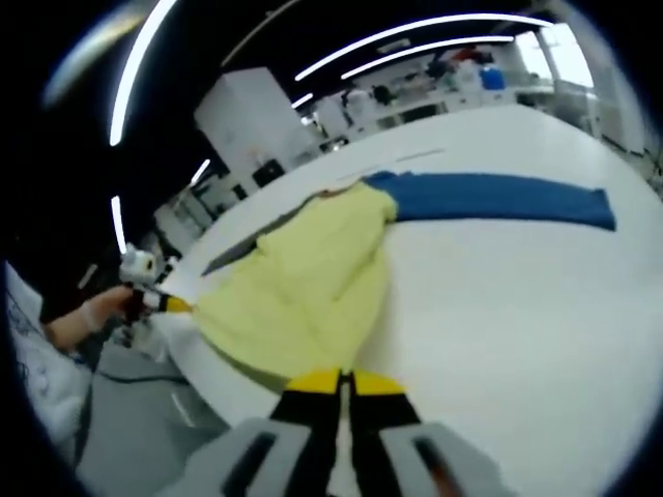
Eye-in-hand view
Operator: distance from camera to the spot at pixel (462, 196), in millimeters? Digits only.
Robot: 241
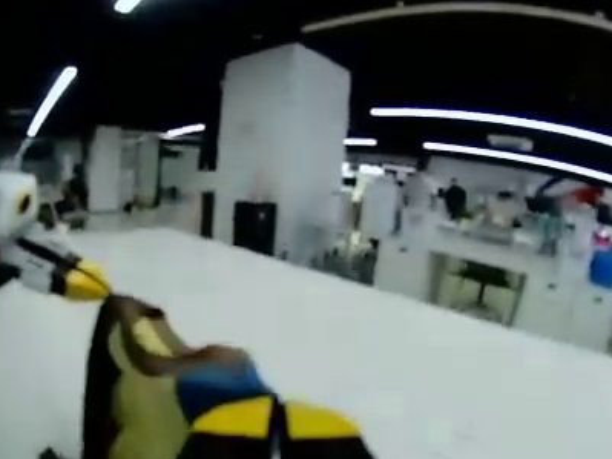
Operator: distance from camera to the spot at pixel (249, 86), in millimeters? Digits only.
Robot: 3121
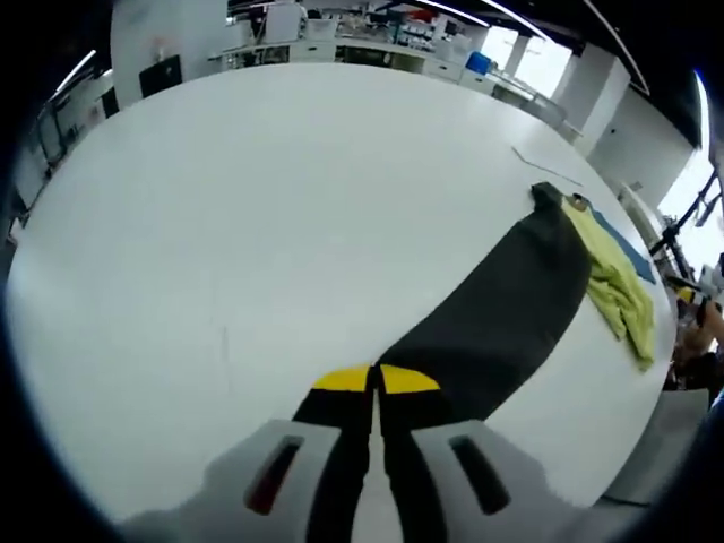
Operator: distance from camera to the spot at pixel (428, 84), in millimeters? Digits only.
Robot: 589
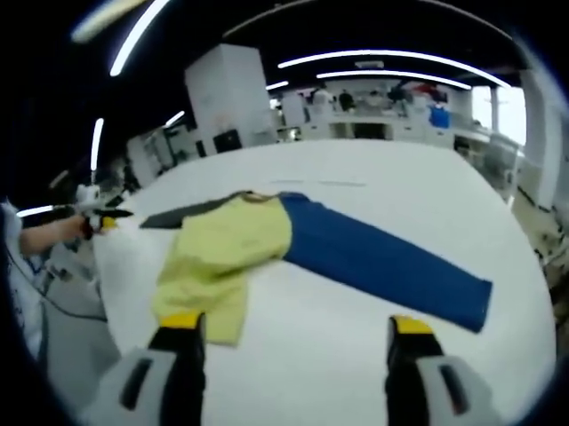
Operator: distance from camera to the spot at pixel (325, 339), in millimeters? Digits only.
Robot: 169
